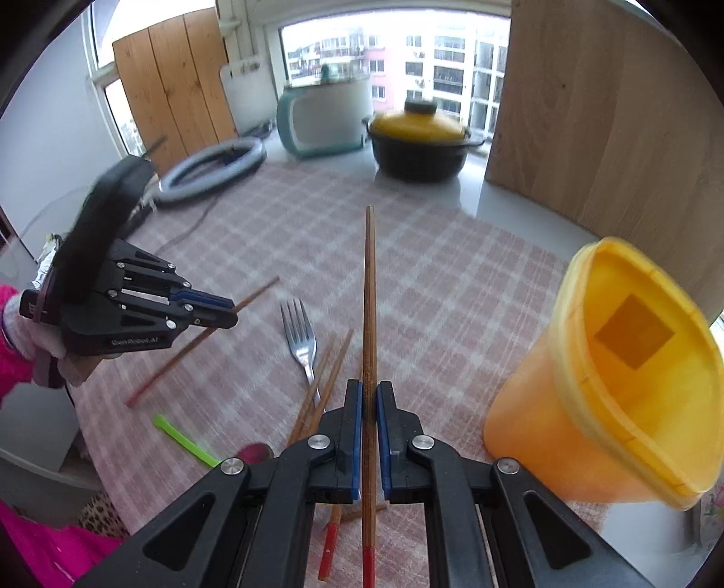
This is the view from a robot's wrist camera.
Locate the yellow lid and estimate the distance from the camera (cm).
(419, 126), 32 cm
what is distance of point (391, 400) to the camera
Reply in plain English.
Looking through the camera, point (391, 400) is about 10 cm away.
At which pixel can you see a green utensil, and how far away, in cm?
(184, 438), 19 cm
